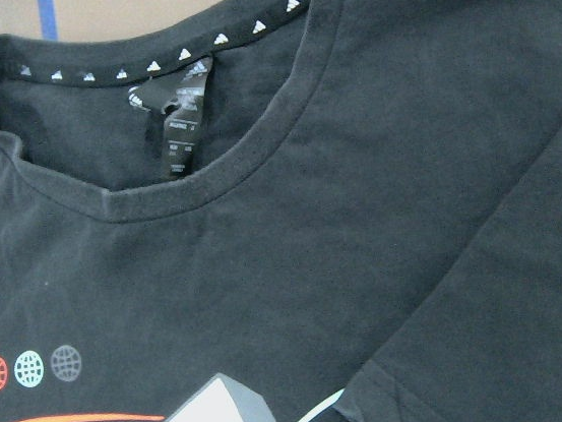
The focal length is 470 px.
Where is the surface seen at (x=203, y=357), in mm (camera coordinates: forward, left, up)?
(214, 35, -66)

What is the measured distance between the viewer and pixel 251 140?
215 mm

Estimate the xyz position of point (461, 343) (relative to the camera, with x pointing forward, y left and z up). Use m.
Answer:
(0.182, -0.070, -0.052)

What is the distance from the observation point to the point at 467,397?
0.18 meters

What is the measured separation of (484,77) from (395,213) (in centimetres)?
6.7

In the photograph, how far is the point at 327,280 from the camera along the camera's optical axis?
0.662 feet

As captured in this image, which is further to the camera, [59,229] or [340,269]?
[59,229]

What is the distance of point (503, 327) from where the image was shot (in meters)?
0.18

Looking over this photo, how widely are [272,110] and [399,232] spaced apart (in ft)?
0.26

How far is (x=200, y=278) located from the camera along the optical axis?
0.716 ft

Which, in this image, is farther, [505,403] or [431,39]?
[431,39]

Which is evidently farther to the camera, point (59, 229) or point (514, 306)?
point (59, 229)

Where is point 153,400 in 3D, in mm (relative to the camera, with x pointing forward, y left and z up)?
(219, 59, -87)

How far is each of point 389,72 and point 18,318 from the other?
0.22m

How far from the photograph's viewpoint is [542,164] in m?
0.18

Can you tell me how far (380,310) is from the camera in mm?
194

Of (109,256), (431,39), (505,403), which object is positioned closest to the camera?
(505,403)

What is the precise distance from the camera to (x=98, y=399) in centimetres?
22.7

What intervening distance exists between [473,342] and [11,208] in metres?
0.23

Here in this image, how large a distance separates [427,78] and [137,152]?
141mm

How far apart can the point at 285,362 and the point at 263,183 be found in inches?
3.12

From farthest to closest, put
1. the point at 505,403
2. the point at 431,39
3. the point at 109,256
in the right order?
the point at 109,256 → the point at 431,39 → the point at 505,403

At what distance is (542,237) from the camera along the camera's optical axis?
0.18 metres
